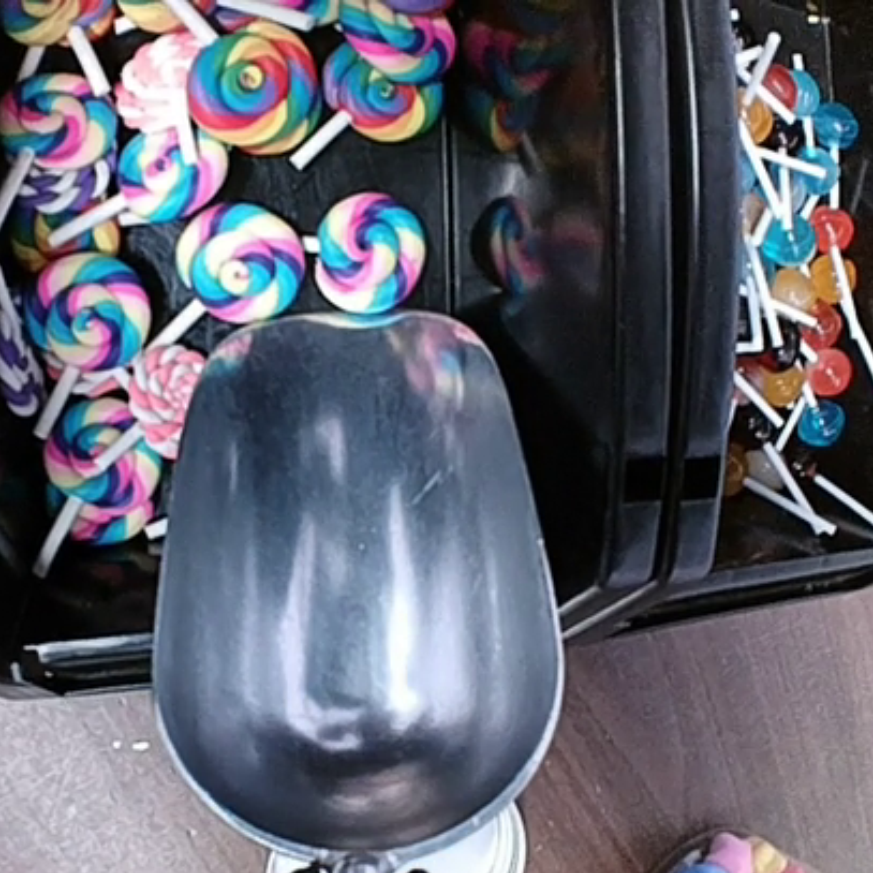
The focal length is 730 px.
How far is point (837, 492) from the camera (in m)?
0.17
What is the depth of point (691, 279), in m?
0.09
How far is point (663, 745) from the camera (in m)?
0.25
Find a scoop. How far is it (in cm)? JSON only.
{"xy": [361, 655], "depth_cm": 10.0}
